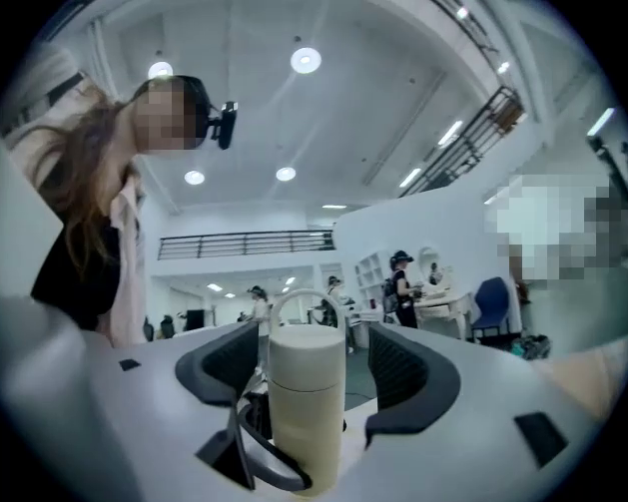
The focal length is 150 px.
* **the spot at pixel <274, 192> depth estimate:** 582 cm
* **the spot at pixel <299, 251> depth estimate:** 473 cm
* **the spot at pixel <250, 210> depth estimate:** 519 cm
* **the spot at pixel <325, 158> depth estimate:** 499 cm
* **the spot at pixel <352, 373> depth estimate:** 173 cm
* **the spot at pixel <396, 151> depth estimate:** 496 cm
